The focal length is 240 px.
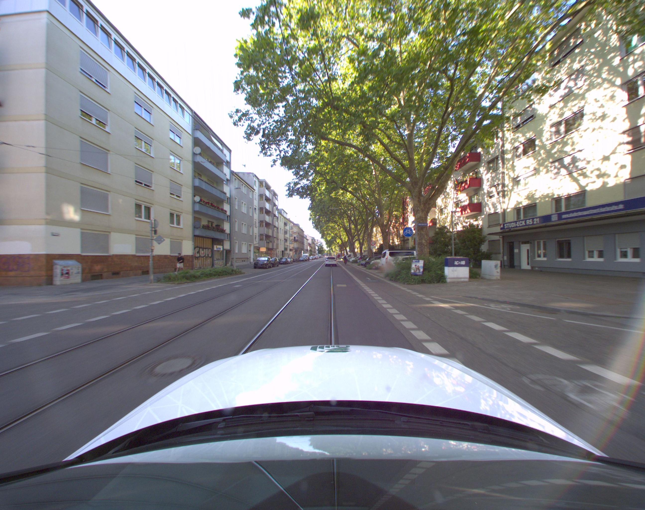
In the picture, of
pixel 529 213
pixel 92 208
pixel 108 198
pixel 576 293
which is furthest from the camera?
pixel 529 213

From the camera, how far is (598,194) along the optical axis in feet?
50.2

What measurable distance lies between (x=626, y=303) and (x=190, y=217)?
30813 mm

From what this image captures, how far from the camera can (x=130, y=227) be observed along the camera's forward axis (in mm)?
18230

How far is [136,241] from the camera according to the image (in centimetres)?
1883

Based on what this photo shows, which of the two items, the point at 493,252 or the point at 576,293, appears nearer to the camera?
the point at 576,293

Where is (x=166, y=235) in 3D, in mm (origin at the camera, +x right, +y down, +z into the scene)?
(-14741, -1651, 22143)

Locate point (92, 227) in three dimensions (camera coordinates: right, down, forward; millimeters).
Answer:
(-14841, -1647, 15291)

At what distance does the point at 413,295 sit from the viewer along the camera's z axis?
932 cm

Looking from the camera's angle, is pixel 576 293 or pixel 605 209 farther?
pixel 605 209

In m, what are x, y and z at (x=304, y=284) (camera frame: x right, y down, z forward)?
(-1.19, 1.64, 12.95)

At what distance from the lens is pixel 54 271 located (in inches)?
516

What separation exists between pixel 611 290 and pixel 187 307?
50.5 feet

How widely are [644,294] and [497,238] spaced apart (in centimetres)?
1797

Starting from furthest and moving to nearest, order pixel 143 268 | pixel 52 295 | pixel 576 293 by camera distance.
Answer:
pixel 143 268
pixel 52 295
pixel 576 293

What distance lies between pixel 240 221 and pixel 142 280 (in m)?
25.0

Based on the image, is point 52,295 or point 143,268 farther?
point 143,268

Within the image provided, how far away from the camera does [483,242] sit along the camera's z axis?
1057 inches

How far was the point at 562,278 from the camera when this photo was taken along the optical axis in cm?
1300

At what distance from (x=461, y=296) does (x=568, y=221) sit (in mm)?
12379

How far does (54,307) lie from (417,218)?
58.4 ft

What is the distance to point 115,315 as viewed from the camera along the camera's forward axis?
6.56 m

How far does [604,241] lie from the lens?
14833mm
